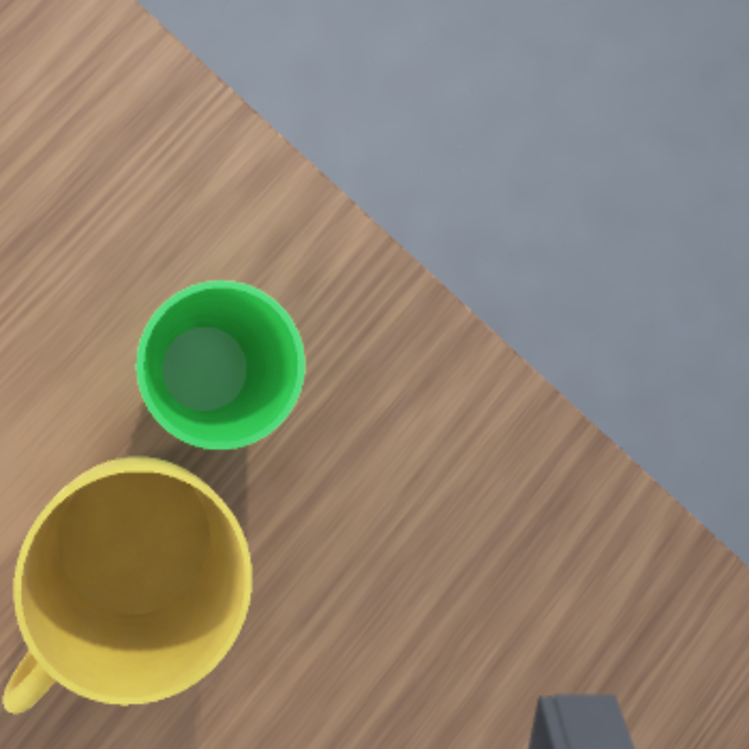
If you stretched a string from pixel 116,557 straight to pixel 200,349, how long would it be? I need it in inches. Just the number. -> 4
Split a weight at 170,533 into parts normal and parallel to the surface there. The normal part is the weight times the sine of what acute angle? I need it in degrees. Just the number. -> 90
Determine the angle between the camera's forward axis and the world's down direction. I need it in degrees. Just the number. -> 14
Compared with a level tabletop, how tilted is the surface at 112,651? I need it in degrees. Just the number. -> 87
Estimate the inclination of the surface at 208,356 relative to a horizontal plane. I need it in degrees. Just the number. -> 0
